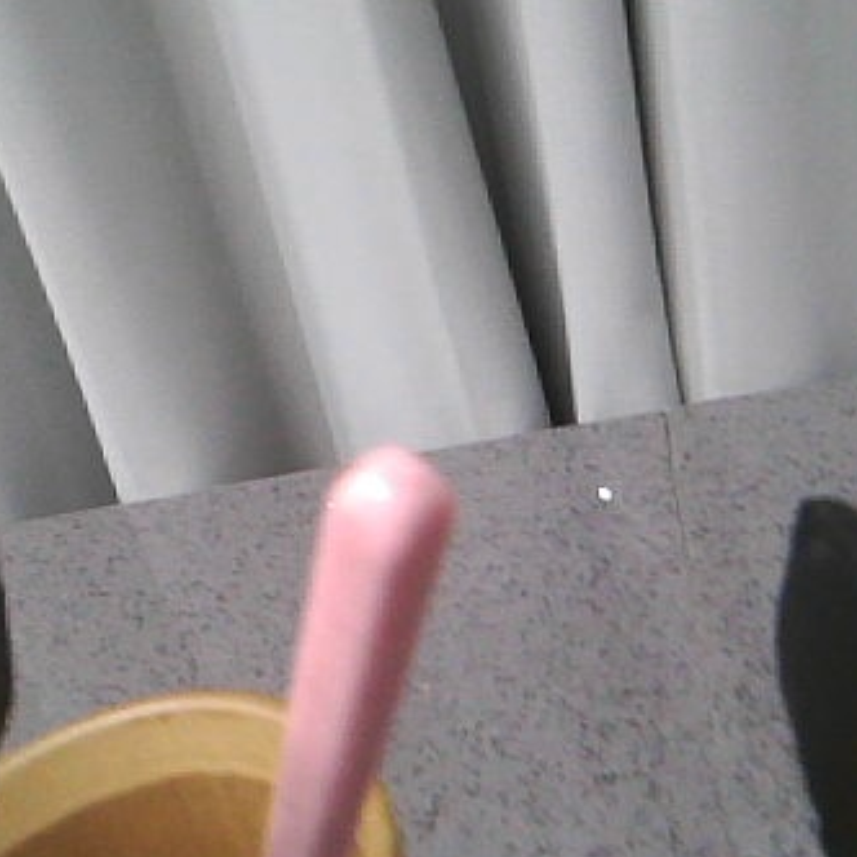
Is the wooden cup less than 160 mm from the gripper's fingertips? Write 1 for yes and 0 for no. 1
